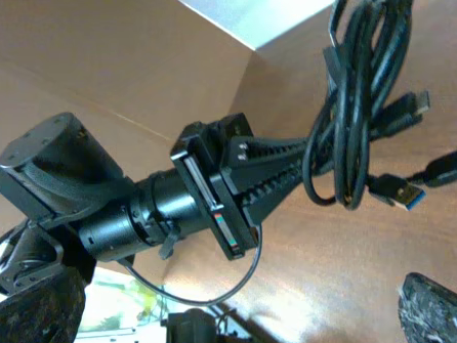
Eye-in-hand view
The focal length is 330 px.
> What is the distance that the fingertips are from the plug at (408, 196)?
About 115 mm.
